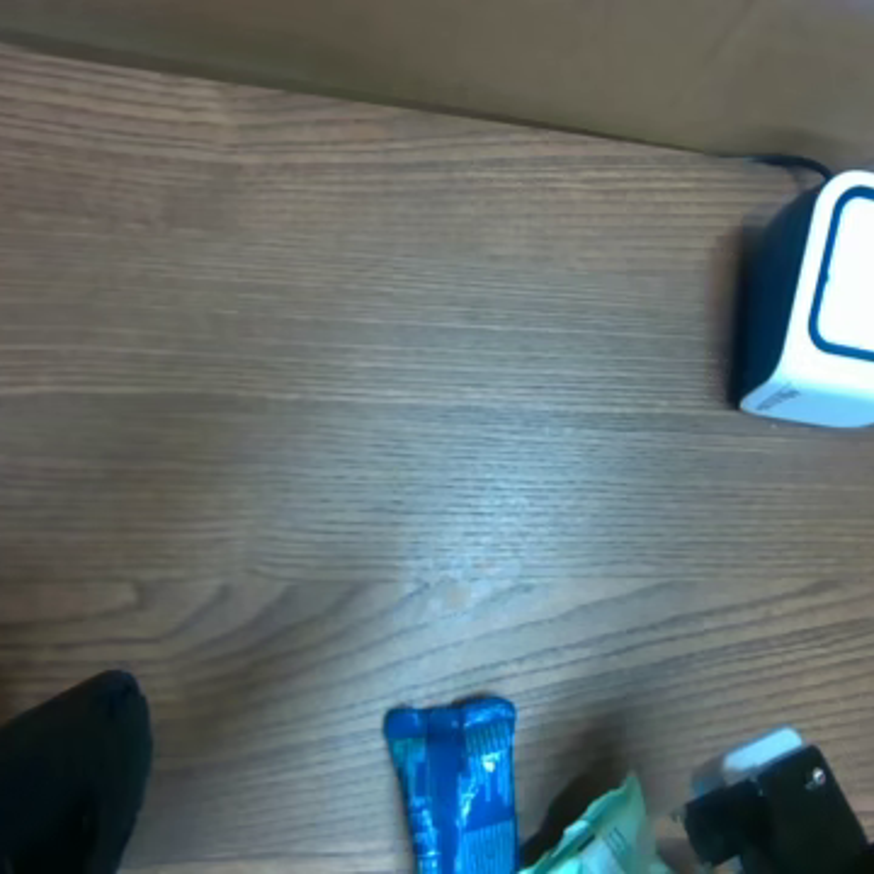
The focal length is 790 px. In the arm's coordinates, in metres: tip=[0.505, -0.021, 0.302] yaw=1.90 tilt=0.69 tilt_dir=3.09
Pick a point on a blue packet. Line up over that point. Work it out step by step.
Blue packet: pixel (447, 741)
Where the gripper would land: (362, 612)
Offset right in the picture ~ 0.040 m
Offset up in the picture ~ -0.058 m
Picture right, in the arm's axes = (cos(yaw), sin(yaw)) = (cos(1.90), sin(1.90)) = (-0.323, 0.946)
Picture up, in the arm's axes = (-sin(yaw), cos(yaw)) = (-0.946, -0.323)
Move = offset right * picture right + offset up * picture up = 0.040 * (-0.323, 0.946) + (-0.058) * (-0.946, -0.323) = (0.042, 0.057) m
Goal = tip + move = (0.505, -0.021) + (0.042, 0.057) = (0.547, 0.036) m
Length of the move = sqrt(0.042**2 + 0.057**2) = 0.071 m
Lined up already (within 0.02 m)? 0.071 >= 0.02, so no
